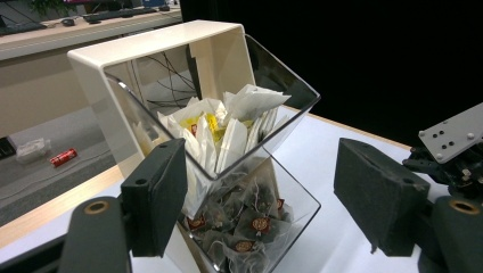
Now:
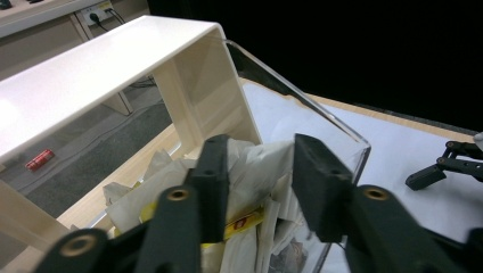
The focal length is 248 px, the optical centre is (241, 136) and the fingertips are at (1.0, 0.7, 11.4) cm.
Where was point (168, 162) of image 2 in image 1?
[199, 100]
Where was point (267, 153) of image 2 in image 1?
[259, 92]
